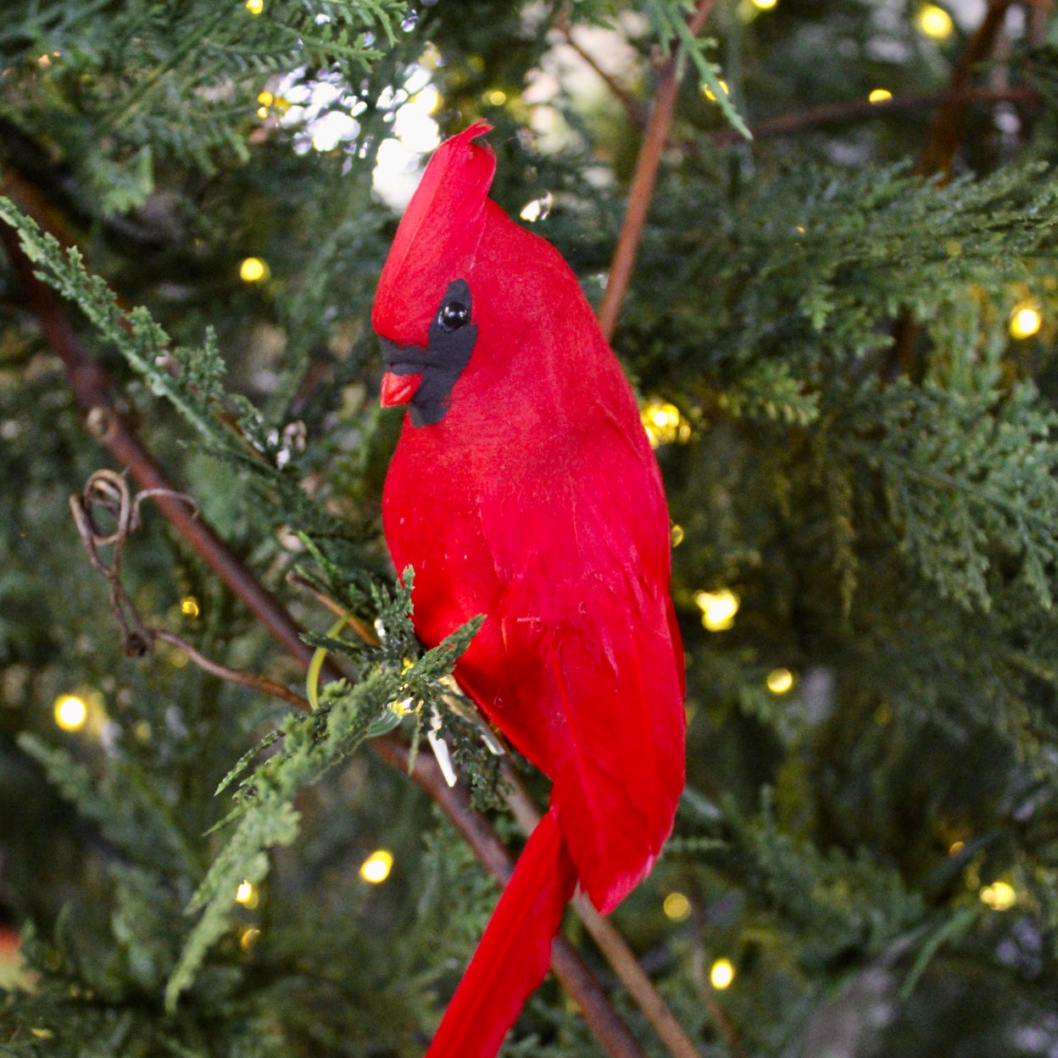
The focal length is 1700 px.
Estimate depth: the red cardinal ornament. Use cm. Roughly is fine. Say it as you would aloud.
twenty-seven centimetres
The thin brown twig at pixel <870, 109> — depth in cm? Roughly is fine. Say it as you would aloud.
forty-one centimetres
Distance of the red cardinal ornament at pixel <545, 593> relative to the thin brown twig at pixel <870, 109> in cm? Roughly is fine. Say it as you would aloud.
twenty centimetres
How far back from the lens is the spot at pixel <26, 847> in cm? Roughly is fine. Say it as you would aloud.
fifty-five centimetres
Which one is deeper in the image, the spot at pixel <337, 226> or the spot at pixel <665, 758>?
the spot at pixel <337, 226>
